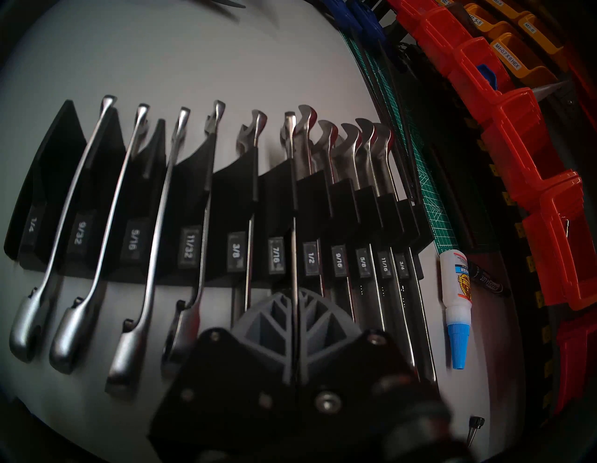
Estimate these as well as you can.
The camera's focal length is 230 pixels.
Depth estimate for the case at column 226, row 206, please.
[A] 5.6 centimeters
[B] 10.7 centimeters
[B] 10.7 centimeters
Identify whichever of pixel column 399, row 84 and pixel column 298, row 271 lies farther from the camera.
[A] pixel column 399, row 84
[B] pixel column 298, row 271
[A] pixel column 399, row 84
What's the camera's distance to the wrench at column 294, row 243?
[A] 11.4 centimeters
[B] 6.4 centimeters
[C] 3.6 centimeters
[D] 2.0 centimeters
[A] 11.4 centimeters
For pixel column 211, row 56 and pixel column 443, row 259, which is farther from the camera?
[A] pixel column 211, row 56
[B] pixel column 443, row 259
[B] pixel column 443, row 259
